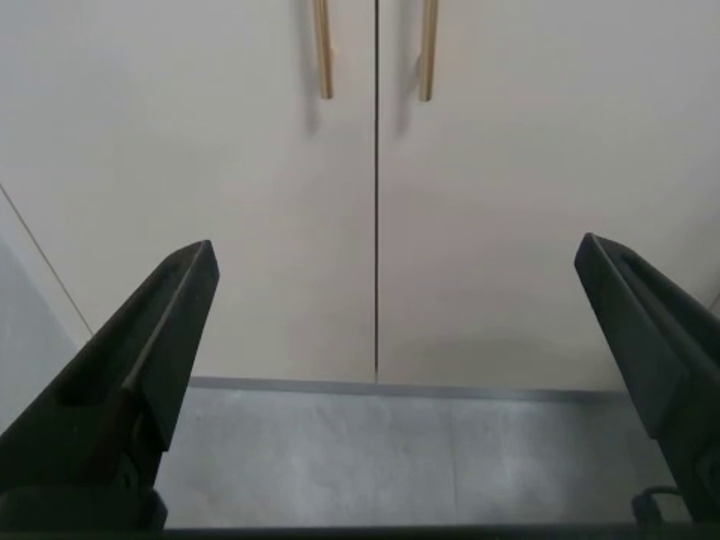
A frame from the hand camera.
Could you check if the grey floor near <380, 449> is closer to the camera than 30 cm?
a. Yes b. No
b
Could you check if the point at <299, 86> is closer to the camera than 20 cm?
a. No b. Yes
a
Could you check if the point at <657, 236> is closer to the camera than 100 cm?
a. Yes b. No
a
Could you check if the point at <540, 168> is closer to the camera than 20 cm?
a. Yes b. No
b
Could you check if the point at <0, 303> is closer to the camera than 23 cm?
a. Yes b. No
b
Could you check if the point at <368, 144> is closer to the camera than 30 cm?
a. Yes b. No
b
